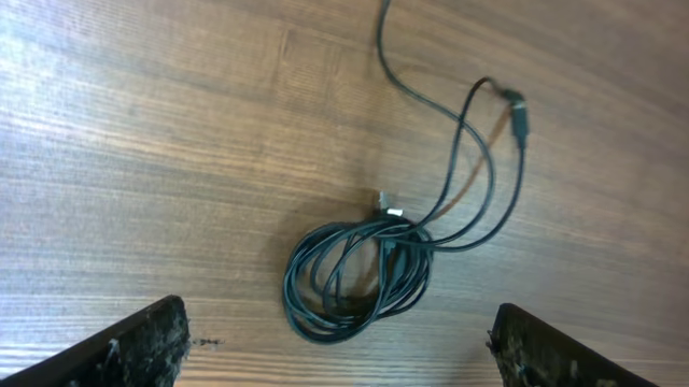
Q1. Which side edge of the image is the small plug at pixel (518,113) not nearer to than the tight coil at pixel (355,273), left or right?
1) left
2) right
A1. 1

Q2. Suppose the small plug at pixel (518,113) stays put and the tight coil at pixel (355,273) is blown toward it. Would the tight coil at pixel (355,273) drift to the right in the photo?
1) no
2) yes
A2. 2

